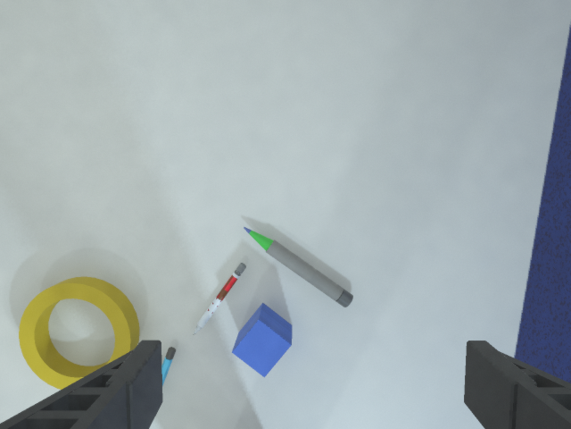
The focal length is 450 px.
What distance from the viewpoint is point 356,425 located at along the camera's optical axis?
44.2cm

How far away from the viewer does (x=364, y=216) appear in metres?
0.419

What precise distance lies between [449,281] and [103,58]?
38.3cm

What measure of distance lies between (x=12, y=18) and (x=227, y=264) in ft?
0.983

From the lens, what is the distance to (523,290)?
0.423m

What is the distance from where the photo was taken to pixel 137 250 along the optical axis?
1.404ft

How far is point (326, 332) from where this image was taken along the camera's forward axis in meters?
0.432

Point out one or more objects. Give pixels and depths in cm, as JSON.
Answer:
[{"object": "block", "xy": [263, 340], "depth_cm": 38.5}, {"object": "marker", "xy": [303, 269], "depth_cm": 41.1}, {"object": "pen", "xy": [219, 297], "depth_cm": 42.4}]

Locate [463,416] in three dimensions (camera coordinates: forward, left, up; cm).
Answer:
(43.8, -17.5, -19.8)

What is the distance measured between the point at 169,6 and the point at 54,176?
0.191 m

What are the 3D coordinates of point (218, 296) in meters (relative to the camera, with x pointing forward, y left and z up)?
(0.425, 0.064, -0.078)

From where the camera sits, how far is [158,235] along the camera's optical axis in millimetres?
426

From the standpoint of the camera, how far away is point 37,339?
41.9 centimetres

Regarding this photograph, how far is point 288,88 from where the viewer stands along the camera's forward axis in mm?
408

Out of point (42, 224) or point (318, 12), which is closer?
point (318, 12)

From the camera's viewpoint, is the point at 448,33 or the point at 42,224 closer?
the point at 448,33

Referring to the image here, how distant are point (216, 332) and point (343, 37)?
30.2 cm
